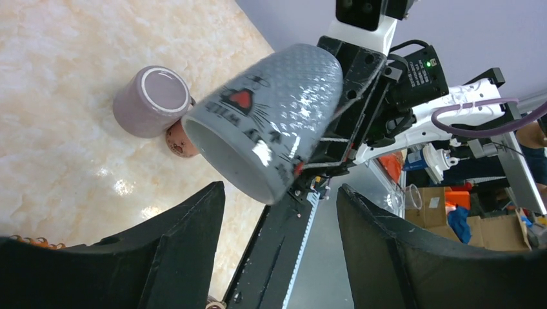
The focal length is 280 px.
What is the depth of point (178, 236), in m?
0.084
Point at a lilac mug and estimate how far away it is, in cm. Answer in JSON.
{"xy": [155, 99], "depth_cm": 38.6}
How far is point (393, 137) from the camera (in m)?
0.356
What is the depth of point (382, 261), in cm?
8.3
